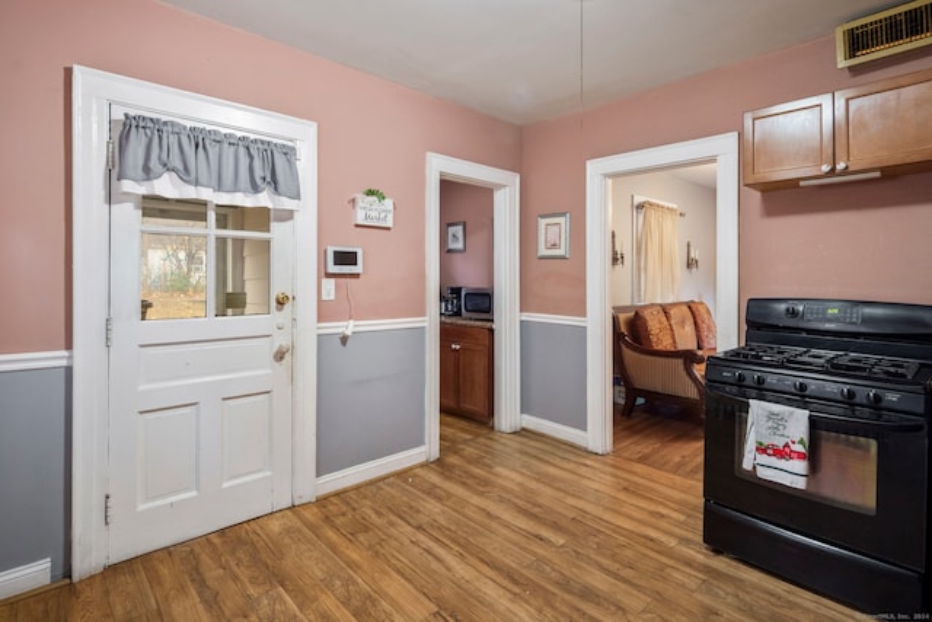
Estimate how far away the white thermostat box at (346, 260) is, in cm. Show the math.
Endpoints: (325, 260), (363, 260)
True size ~ 22.3 cm
Size in pixels = 363 - 325 = 38 px
Focal length ~ 480 px
Depth = focal length * true size / size in pixels = 480 * 22.3 / 38 = 281.7 cm
